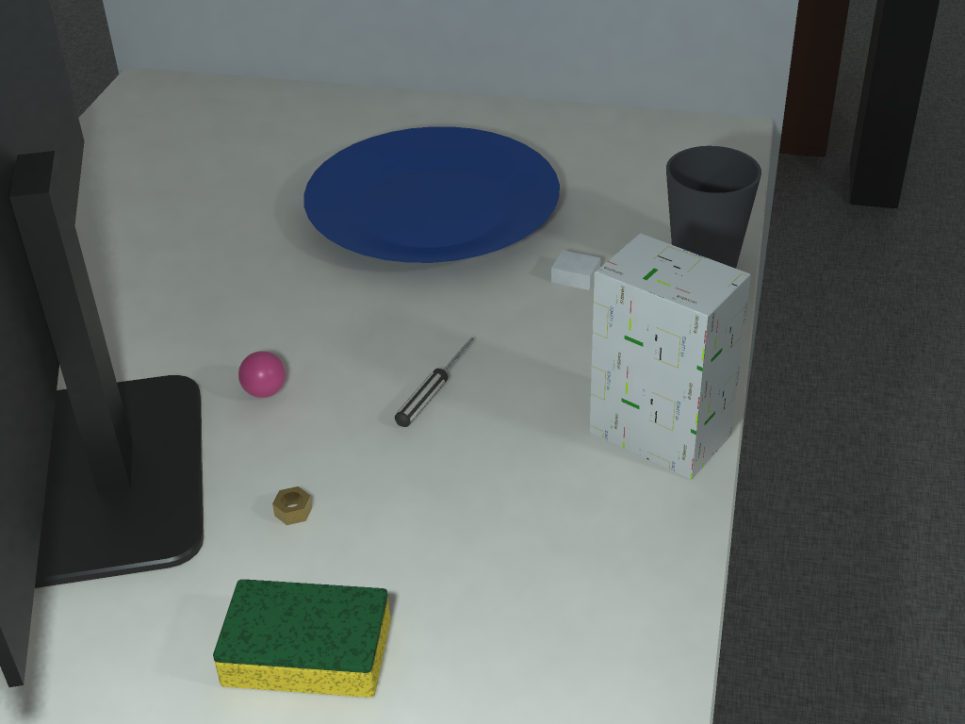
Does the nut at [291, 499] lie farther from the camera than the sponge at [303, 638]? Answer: yes
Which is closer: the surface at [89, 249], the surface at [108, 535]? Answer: the surface at [108, 535]
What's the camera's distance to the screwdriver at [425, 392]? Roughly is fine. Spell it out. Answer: one thousand one hundred millimetres
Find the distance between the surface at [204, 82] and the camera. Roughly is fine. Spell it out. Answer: one thousand five hundred seventy-nine millimetres
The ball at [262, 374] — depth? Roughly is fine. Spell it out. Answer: one thousand ninety-six millimetres
